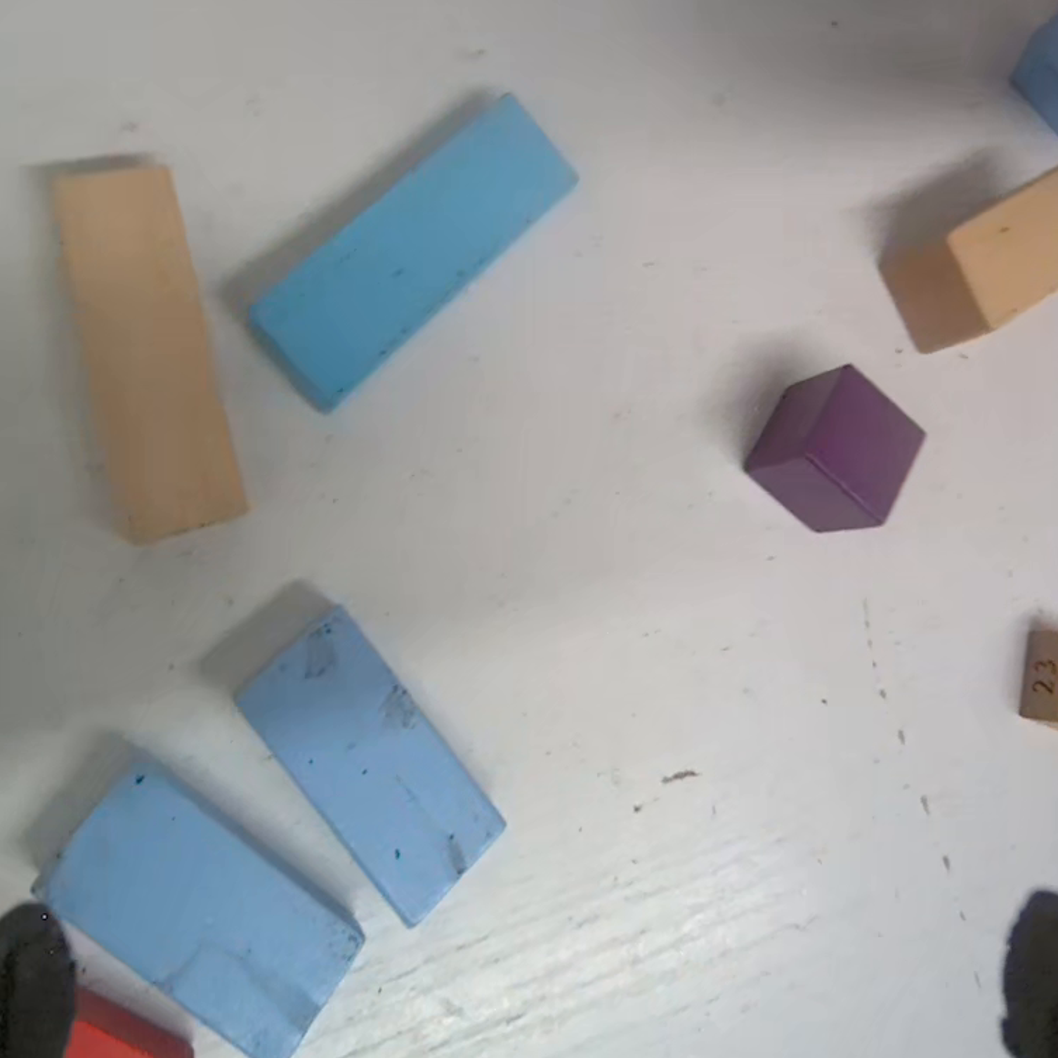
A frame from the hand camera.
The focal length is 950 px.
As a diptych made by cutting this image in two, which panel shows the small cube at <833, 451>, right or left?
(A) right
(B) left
(A) right

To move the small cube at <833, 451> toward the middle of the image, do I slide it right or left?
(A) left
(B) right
(A) left

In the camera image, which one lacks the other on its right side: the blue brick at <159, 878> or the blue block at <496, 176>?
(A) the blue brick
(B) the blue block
(B) the blue block

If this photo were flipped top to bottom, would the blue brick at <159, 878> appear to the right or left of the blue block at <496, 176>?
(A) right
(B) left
(B) left

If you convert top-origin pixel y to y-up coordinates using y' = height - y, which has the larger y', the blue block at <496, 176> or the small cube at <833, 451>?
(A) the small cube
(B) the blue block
(B) the blue block

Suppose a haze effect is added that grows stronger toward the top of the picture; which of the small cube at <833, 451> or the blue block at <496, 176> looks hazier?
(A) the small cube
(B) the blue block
(B) the blue block

